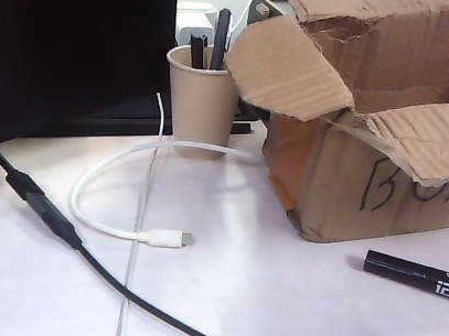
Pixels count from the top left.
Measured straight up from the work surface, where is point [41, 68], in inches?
4.1 inches
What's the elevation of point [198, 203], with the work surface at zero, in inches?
0.0 inches
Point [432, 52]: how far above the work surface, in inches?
4.9 inches
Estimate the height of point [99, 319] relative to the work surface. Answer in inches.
0.0 inches
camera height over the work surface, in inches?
9.1 inches
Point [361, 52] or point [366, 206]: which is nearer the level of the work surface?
Point [366, 206]
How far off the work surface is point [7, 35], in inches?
5.3 inches
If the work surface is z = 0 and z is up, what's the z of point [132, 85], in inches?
2.9 inches
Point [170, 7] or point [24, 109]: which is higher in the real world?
Point [170, 7]
